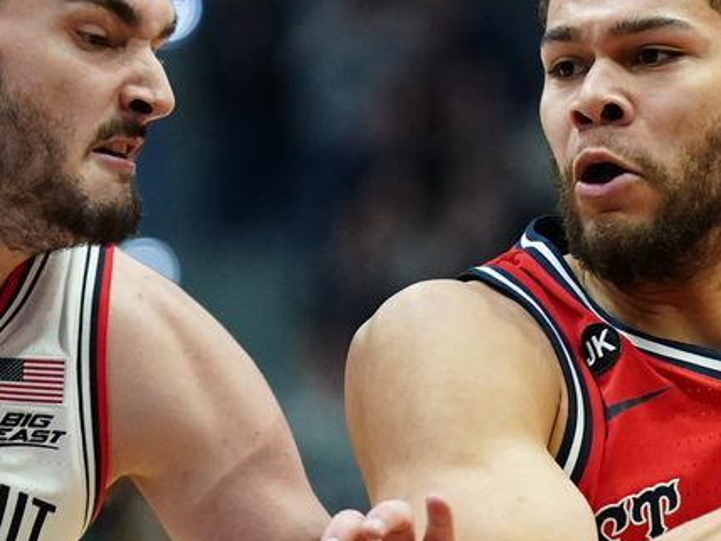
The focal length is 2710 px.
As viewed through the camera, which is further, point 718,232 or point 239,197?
point 239,197

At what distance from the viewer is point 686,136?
4632 mm

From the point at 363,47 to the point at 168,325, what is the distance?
11.4 metres

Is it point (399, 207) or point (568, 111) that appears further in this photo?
point (399, 207)

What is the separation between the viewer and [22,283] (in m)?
4.79

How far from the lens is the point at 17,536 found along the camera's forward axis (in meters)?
4.63

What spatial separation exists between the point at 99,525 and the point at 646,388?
36.5 ft

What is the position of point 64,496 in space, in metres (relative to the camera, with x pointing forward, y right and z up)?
(4.68, -0.51, -0.39)

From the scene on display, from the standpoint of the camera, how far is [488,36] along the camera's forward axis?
15640mm

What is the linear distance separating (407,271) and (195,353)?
11.0 m

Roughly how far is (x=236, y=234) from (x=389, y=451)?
10.6m

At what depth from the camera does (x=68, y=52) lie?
4.69 meters

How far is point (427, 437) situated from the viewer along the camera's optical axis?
4.42m

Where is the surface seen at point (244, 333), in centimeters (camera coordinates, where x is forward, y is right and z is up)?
(1519, -65, -35)

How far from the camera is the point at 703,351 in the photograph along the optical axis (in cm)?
465

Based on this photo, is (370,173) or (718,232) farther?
(370,173)

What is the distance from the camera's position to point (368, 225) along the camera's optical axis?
51.8 feet

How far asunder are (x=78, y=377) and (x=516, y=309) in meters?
0.77

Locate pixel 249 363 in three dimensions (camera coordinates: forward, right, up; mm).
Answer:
(5009, -204, -172)

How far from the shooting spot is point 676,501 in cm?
447

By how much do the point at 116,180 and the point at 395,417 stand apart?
66 cm
